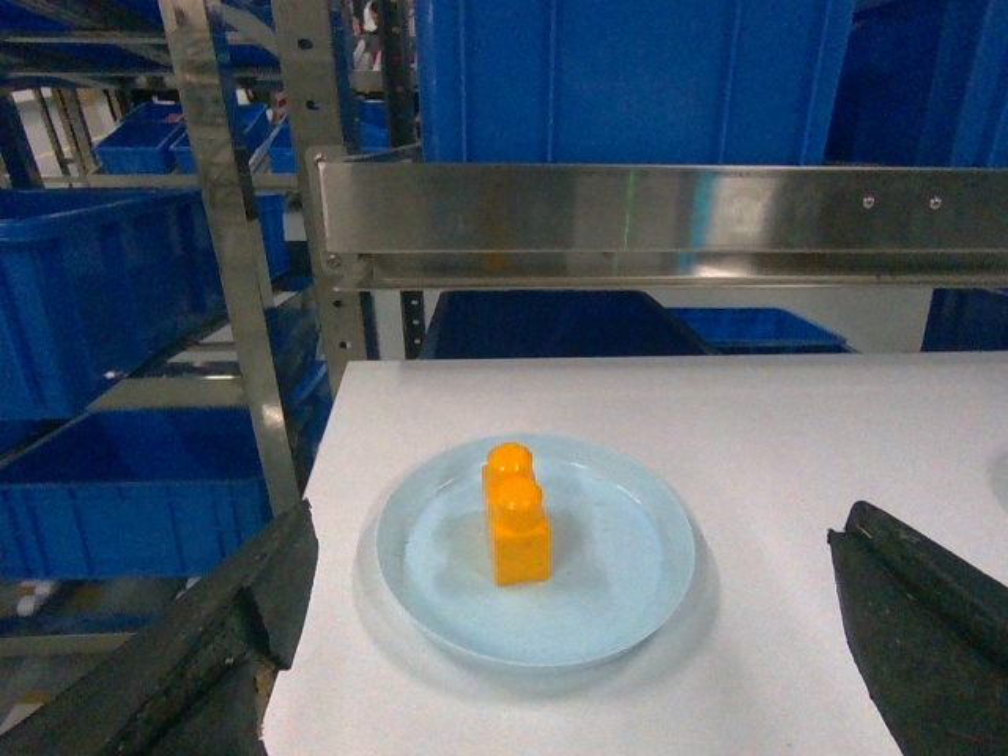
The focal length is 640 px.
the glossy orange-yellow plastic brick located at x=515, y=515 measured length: 3.0 inches
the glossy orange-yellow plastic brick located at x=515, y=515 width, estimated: 1.3 inches
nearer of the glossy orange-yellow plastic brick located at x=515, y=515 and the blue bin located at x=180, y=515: The glossy orange-yellow plastic brick
